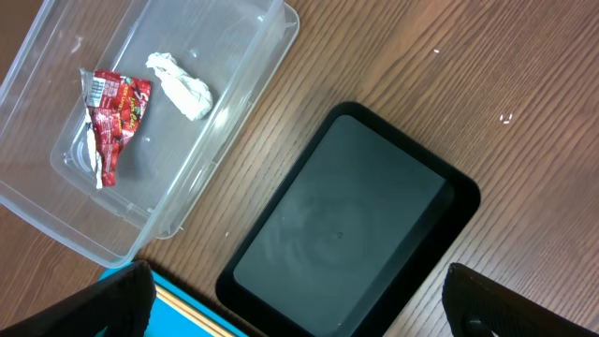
To line the gripper up with the white tissue located at column 185, row 89, it needs to move 12.6 centimeters to the left.
In the pointing direction, the distance still to close between the jaws and the white tissue located at column 185, row 89 is 27.0 centimeters.
In the tool frame, the up-or-down offset from the tool line to the white tissue located at column 185, row 89 is 1.0 centimeters up.
